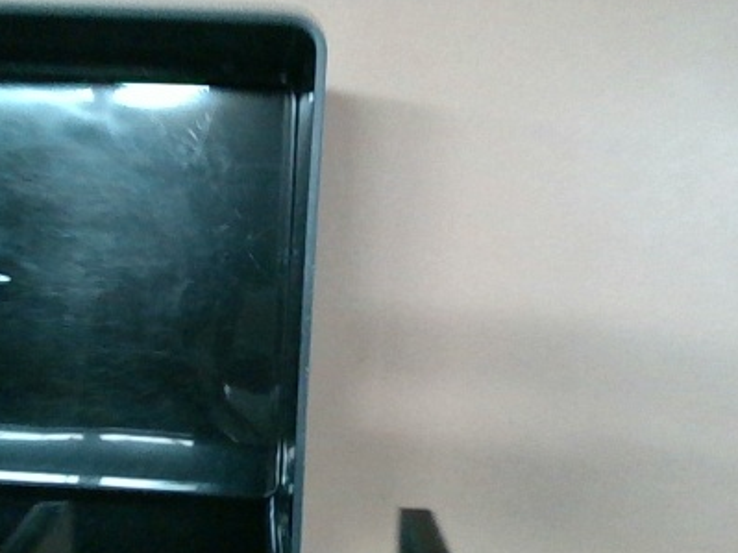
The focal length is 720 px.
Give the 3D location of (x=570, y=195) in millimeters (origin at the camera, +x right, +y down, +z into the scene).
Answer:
(102, -42, 379)

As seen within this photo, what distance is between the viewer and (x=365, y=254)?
0.37 metres

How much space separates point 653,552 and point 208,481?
24.7 centimetres

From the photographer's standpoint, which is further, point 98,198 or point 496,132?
point 496,132

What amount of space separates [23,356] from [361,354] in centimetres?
17.3

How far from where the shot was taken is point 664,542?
40.9 centimetres

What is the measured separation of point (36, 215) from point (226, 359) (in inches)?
4.63

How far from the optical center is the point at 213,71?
31.8 cm

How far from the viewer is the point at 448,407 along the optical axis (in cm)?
38.7

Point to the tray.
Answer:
(302, 296)

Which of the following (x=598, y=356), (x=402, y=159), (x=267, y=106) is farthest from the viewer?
(x=598, y=356)

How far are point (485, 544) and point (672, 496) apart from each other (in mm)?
104

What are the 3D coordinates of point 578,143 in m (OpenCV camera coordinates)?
(0.105, -0.067, 0.375)

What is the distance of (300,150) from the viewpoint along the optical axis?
0.33 meters

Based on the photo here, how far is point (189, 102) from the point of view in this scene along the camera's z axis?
329 mm

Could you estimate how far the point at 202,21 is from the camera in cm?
26.1

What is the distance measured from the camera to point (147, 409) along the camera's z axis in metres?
0.35
